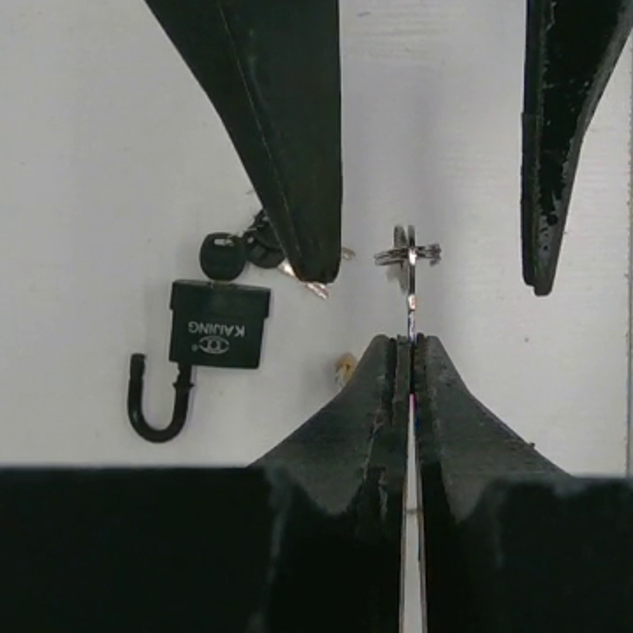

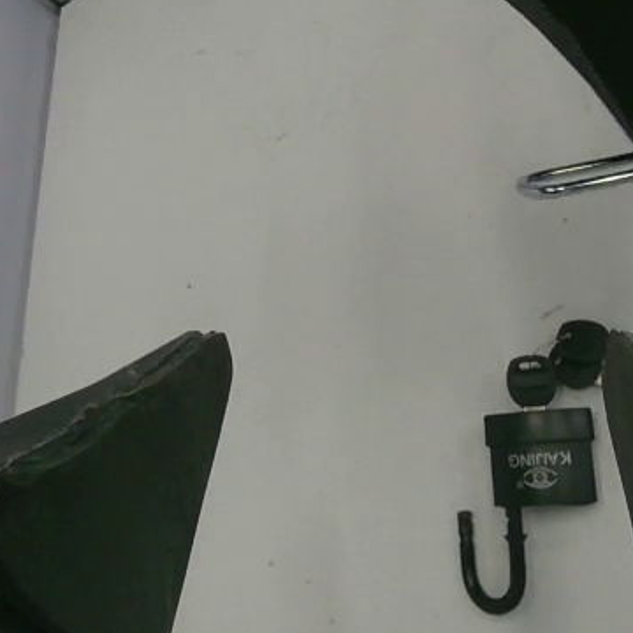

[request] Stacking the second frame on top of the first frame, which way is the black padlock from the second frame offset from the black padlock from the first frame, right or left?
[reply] right
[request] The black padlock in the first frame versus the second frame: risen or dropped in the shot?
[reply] risen
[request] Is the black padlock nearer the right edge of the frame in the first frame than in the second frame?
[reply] no
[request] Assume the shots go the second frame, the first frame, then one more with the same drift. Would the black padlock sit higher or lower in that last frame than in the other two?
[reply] higher
